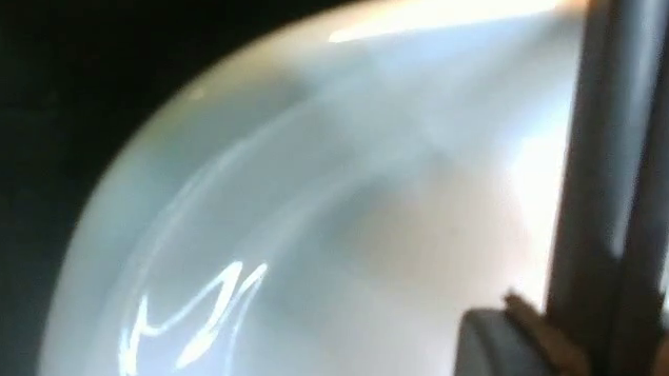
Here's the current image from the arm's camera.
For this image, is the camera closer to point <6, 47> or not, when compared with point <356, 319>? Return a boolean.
true
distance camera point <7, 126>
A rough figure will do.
Point <7, 126> sits about 137 millimeters away.
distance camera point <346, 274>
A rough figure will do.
154 millimeters, roughly.
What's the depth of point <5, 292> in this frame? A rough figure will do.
That's 148 millimeters.
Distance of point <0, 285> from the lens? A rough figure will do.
Somewhere near 147 millimeters.
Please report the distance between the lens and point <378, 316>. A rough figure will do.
The camera is 158 millimeters from point <378, 316>.
